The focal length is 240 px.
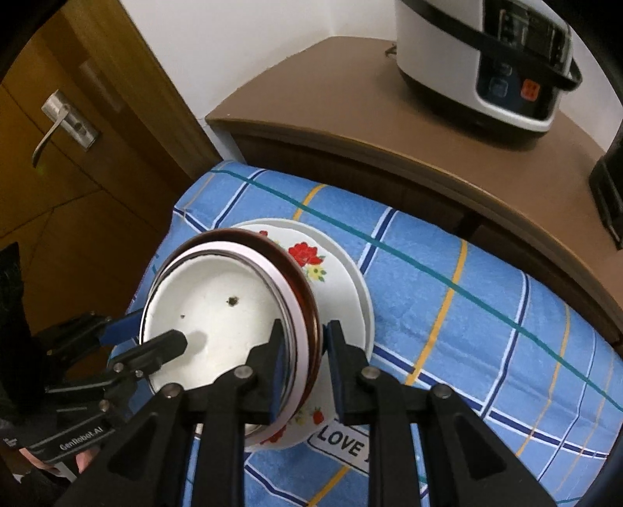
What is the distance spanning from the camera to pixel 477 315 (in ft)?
0.521

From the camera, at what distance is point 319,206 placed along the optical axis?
232 mm

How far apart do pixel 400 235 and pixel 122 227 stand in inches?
21.74

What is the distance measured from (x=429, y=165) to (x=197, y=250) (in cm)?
19.4

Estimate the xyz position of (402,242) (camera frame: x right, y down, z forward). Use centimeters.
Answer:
(8.7, -2.0, 19.8)

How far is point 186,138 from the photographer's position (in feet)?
0.905

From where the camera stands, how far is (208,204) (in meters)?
0.264

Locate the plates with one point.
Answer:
(342, 280)

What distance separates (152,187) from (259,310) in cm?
48.7

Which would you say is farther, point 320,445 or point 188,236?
point 188,236

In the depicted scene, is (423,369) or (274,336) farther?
(423,369)

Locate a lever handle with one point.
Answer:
(58, 124)

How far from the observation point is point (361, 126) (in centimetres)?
20.5

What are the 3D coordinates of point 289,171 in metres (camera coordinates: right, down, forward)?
(-0.021, -0.129, 0.309)

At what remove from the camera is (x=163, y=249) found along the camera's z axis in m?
0.263

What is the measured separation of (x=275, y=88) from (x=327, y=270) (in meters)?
0.290

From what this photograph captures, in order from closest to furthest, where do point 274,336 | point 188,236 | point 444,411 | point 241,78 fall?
point 444,411
point 274,336
point 188,236
point 241,78

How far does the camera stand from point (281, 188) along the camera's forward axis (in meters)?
0.250

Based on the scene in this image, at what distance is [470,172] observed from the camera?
0.161 metres
